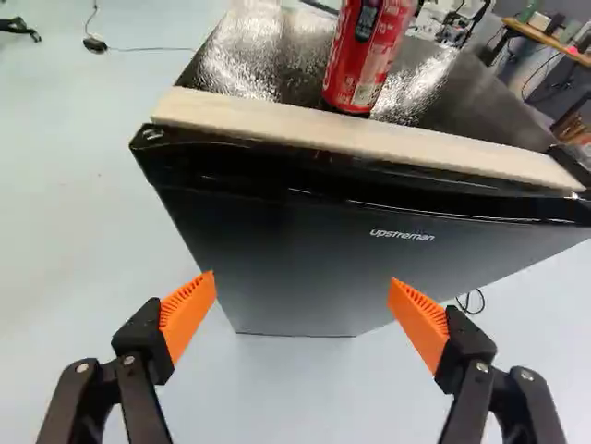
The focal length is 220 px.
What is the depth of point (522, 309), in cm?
109.3
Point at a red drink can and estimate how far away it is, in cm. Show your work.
Position in the image: (368, 55)
Opposite edges: (332, 44), (392, 59)
Apparent size = sqrt((392 - 332)^2 + (59 - 44)^2) = 62 px
Physical size: about 5.4 cm
Depth = focal length * physical size / apparent size = 220 * 5.4 / 62 = 19.2 cm
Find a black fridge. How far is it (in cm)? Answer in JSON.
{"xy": [305, 240], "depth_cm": 25.5}
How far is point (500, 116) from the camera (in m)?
0.299
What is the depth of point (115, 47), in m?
1.734
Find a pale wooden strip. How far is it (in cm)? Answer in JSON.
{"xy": [360, 134], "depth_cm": 21.1}
